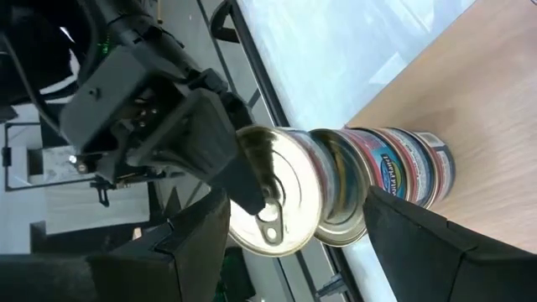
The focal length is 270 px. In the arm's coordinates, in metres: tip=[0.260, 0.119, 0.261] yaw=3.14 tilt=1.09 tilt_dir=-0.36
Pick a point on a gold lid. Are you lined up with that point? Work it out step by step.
Gold lid: pixel (277, 209)
Spot straight below the gripper: (510, 173)
Gap right in the picture ≈ -0.050 m
Gap up in the picture ≈ -0.016 m
Picture right, in the arm's axes = (cos(yaw), sin(yaw)) = (cos(3.14), sin(3.14)) = (-1.000, 0.002)
Picture up, in the arm's axes = (-sin(yaw), cos(yaw)) = (-0.002, -1.000)
Move = gap right × picture right + gap up × picture up = -0.050 × (-1.000, 0.002) + (-0.016) × (-0.002, -1.000) = (0.050, 0.016) m
Target = tip + move = (0.260, 0.119) + (0.050, 0.016) = (0.310, 0.135) m
Length of the move = √(0.050² + 0.016²) = 0.052 m
Lined up (within 0.02 m)? 0.052 ≥ 0.02, so no
